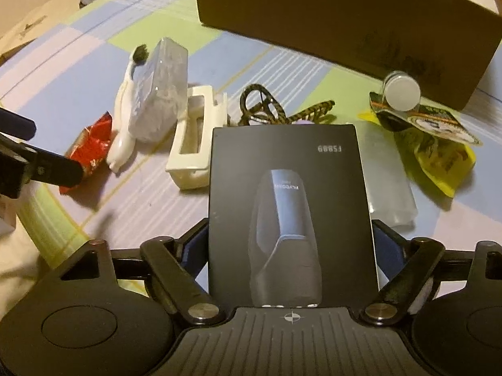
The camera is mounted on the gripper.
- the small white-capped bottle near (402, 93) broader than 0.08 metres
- No.
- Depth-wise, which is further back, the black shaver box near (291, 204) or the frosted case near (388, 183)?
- The frosted case.
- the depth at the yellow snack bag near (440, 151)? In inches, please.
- 8.9 inches.
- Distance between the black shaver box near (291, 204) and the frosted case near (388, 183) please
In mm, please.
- 96 millimetres.
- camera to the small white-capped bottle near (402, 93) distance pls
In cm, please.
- 22.9 centimetres.
